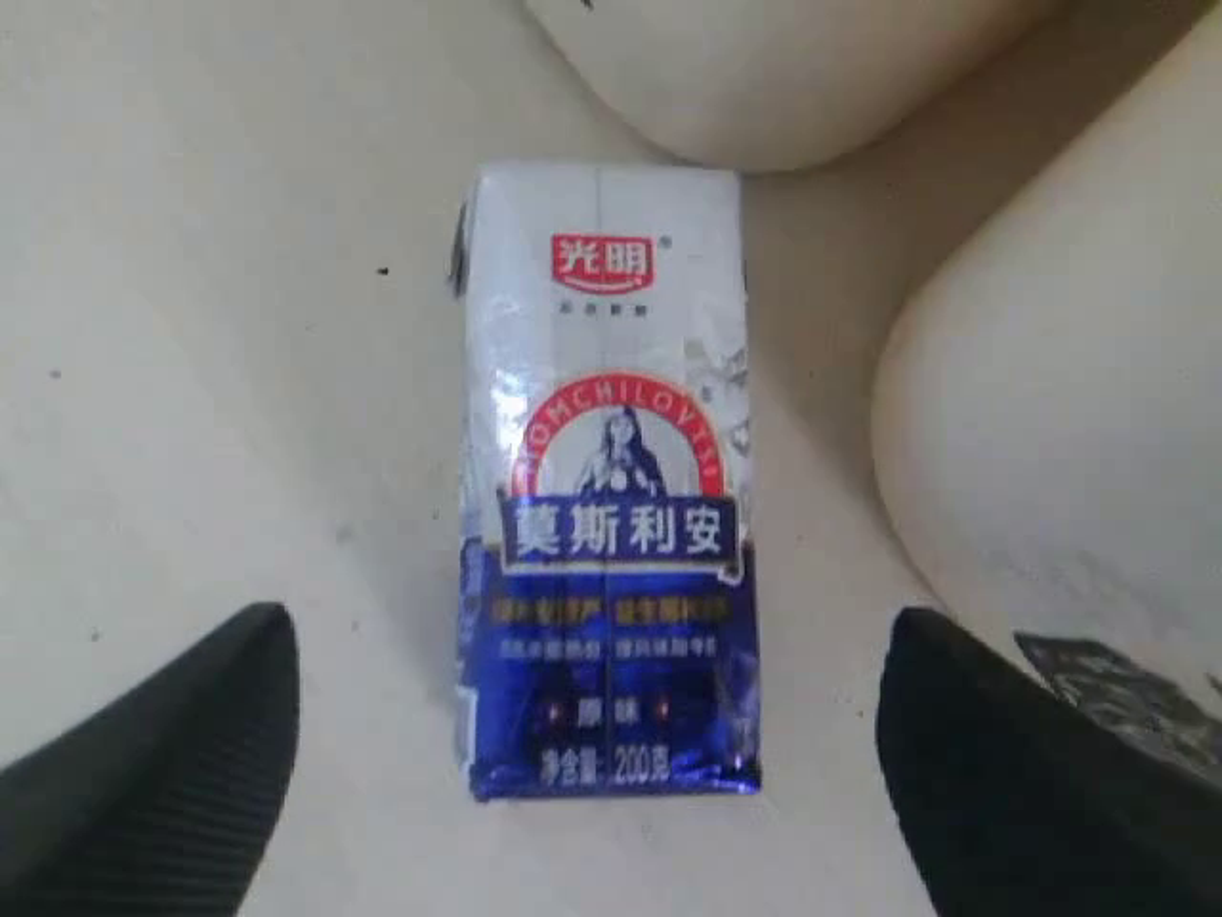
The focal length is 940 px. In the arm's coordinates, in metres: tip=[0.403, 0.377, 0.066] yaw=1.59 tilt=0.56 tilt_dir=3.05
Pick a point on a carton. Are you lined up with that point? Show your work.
Carton: at (608, 497)
Spot straight below the gripper: (591, 659)
Gap right in the image: about 0.001 m
Gap up in the image: about 0.025 m
Image right, in the arm's axes = (cos(yaw), sin(yaw)) = (cos(1.59), sin(1.59)) = (-0.019, 1.000)
Image up, in the arm's axes = (-sin(yaw), cos(yaw)) = (-1.000, -0.019)
Move = gap right * image right + gap up * image up = 0.001 * (-0.019, 1.000) + 0.025 * (-1.000, -0.019) = (-0.025, 0.001) m
Goal = tip + move = (0.403, 0.377) + (-0.025, 0.001) = (0.378, 0.378) m
Length of the move = sqrt((-0.025)^2 + 0.001^2) = 0.025 m
Lined up (within 0.02 m)? 0.025 >= 0.02, so no
